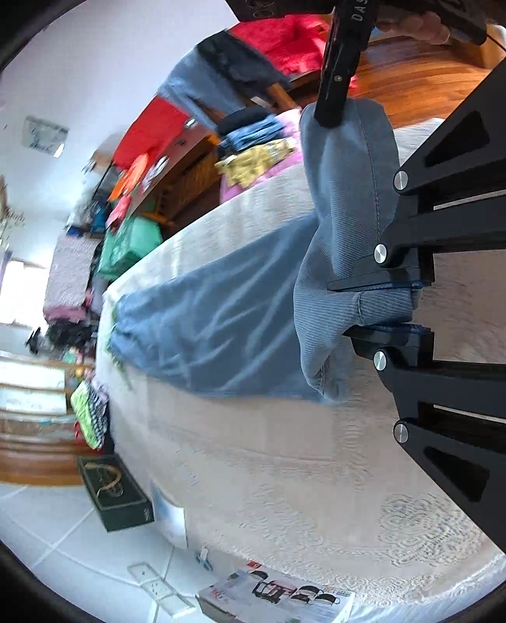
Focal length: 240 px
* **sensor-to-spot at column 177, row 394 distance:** 432 millimetres
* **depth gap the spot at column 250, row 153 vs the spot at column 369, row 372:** 530 millimetres
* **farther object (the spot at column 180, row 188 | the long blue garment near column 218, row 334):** the spot at column 180, row 188
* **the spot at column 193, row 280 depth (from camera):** 413 millimetres
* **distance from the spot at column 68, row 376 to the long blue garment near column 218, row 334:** 4273 millimetres
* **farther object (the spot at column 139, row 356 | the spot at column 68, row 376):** the spot at column 68, row 376
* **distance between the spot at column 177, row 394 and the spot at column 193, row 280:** 228 millimetres
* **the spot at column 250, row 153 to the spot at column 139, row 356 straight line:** 783 millimetres
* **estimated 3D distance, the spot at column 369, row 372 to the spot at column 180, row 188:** 2463 millimetres
